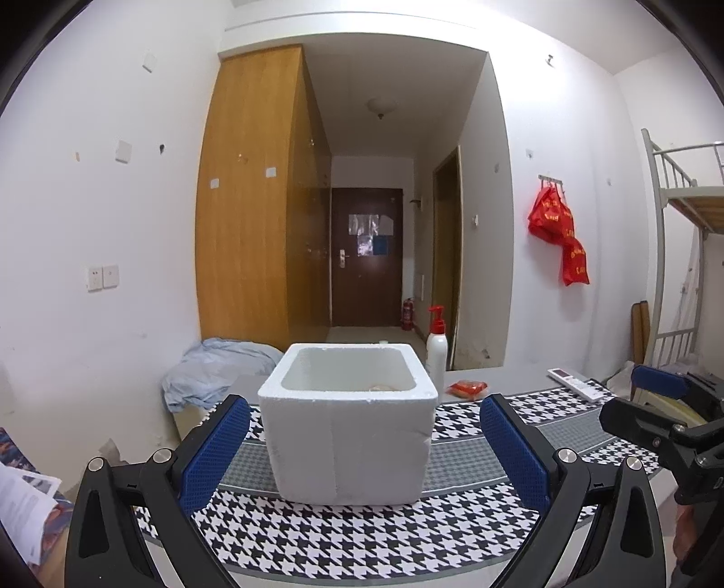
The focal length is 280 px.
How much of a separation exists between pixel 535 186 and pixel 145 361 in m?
2.287

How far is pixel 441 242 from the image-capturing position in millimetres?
2873

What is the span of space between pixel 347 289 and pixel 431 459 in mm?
3780

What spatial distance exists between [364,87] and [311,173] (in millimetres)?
960

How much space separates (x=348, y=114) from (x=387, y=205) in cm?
165.5

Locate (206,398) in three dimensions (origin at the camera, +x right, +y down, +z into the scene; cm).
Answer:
(-71.3, 37.9, 107.5)

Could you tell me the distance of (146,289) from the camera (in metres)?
1.008

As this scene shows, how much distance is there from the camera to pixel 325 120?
250.4 centimetres

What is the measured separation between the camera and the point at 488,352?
1.734 metres

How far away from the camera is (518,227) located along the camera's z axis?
1364mm

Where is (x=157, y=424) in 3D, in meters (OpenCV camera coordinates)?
(-1.014, 0.537, 1.007)

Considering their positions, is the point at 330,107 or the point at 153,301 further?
the point at 330,107

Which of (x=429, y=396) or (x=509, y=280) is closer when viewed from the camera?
(x=429, y=396)

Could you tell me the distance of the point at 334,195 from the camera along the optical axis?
150.40 inches

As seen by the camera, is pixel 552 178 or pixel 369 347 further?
pixel 552 178

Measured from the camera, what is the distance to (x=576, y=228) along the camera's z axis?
1.360 m

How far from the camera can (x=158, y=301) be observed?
43.42 inches
